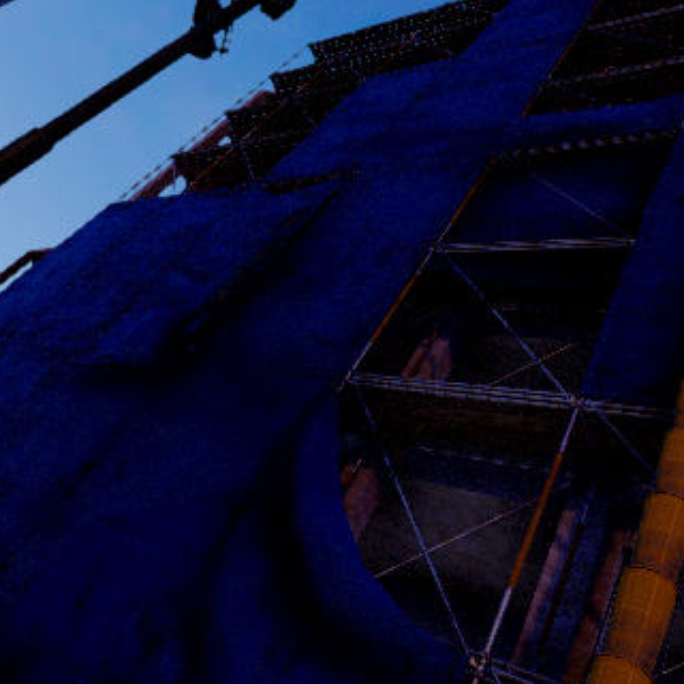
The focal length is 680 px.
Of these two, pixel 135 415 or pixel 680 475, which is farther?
pixel 135 415

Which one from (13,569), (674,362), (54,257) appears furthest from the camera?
(54,257)

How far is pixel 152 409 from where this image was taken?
13.7 m

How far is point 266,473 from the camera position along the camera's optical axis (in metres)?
11.1

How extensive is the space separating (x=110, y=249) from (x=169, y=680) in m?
16.4

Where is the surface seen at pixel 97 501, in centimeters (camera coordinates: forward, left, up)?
(1206, 443, -283)

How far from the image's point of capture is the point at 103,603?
10.1m

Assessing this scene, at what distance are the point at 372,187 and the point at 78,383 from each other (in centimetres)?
907

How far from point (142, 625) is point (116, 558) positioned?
1505mm

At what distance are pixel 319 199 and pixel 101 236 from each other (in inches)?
378

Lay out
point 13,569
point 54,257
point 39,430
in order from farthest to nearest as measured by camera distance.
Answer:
point 54,257, point 39,430, point 13,569

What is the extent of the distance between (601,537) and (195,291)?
1051 centimetres

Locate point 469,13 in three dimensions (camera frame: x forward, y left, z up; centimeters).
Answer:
(3115, -566, 1508)

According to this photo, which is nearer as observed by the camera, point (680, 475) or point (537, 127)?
point (680, 475)

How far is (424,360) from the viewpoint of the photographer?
48.4 feet

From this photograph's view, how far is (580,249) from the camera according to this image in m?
13.2

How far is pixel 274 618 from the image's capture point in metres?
8.84

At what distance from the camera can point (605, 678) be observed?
237 inches

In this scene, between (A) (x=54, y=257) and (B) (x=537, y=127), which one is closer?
(B) (x=537, y=127)

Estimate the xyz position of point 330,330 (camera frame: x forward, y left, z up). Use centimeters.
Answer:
(1363, 31, 27)

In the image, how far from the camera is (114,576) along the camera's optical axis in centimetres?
1050

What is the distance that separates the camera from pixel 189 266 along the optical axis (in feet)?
58.9

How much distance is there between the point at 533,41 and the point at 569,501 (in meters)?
17.0
